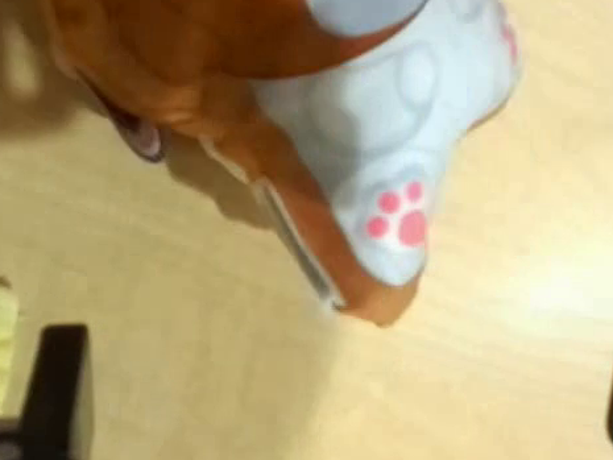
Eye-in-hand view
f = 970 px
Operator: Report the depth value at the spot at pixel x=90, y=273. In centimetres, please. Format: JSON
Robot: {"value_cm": 22.6}
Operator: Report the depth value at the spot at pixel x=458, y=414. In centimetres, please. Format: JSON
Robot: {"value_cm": 32.9}
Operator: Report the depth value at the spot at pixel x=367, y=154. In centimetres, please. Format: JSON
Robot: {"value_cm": 19.9}
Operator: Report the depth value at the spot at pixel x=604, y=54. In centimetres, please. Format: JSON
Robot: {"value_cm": 42.8}
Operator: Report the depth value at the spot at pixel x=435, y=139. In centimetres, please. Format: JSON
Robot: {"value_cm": 20.5}
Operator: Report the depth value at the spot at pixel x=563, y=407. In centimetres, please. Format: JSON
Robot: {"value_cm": 37.8}
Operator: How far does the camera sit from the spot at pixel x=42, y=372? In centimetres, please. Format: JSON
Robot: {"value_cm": 13.3}
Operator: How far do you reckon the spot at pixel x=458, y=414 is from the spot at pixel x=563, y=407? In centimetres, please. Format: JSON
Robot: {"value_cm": 6.7}
